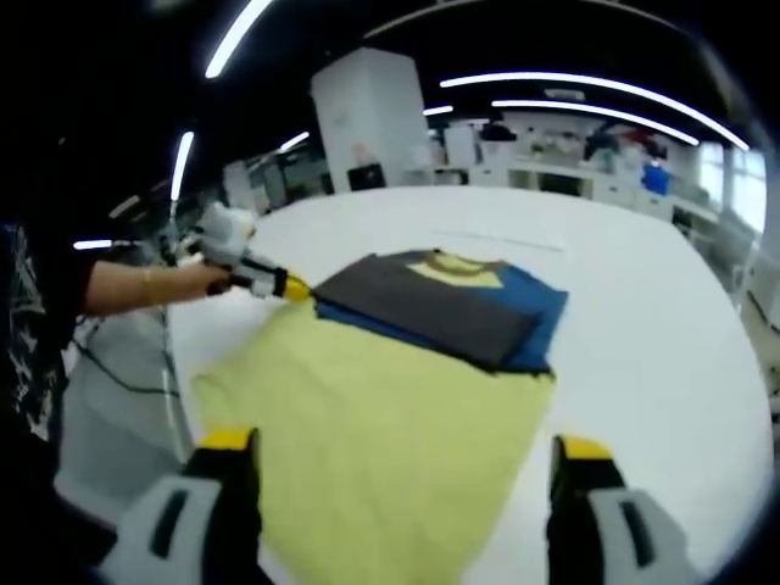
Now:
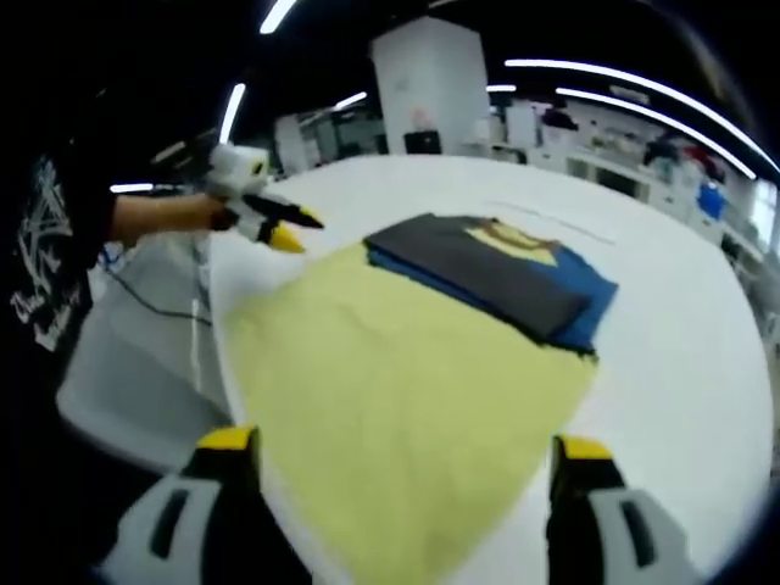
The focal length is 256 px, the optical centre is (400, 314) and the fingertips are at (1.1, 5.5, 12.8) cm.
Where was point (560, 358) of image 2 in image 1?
[514, 384]
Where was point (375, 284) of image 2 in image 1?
[326, 338]
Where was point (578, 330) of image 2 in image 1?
[530, 351]
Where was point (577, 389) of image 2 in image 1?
[534, 413]
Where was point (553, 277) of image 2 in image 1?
[500, 299]
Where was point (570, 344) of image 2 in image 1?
[524, 367]
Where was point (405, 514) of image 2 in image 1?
[384, 556]
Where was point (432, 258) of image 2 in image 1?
[377, 304]
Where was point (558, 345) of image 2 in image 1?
[511, 370]
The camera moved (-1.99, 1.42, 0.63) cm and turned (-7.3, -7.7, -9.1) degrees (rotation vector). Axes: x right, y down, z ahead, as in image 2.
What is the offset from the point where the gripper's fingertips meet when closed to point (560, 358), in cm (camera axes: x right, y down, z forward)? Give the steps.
In image 1: (514, 384)
Lens distortion: too large to triangulate
Depth by eye ~ 18.5 cm
Right of the camera ~ 13.6 cm
Down from the camera ~ 3.7 cm
From the fingertips = (right, down, depth) - fingertips = (13.6, 3.7, 18.5) - (1.1, 5.5, 12.8) = (12.5, -1.8, 5.7) cm
Between the fingers? no
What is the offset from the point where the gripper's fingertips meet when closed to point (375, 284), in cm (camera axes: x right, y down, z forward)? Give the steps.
In image 1: (326, 338)
Lens distortion: too large to triangulate
Depth by eye ~ 30.3 cm
Right of the camera = (x - centre x) * depth / focal length = (375 - 400) * 30.3 / 256 = -3.0 cm
Down from the camera = (y - centre y) * depth / focal length = (284 - 314) * 30.3 / 256 = -3.6 cm
From the fingertips = (right, down, depth) - fingertips = (-3.0, -3.6, 30.3) - (1.1, 5.5, 12.8) = (-4.1, -9.1, 17.5) cm
Between the fingers? no
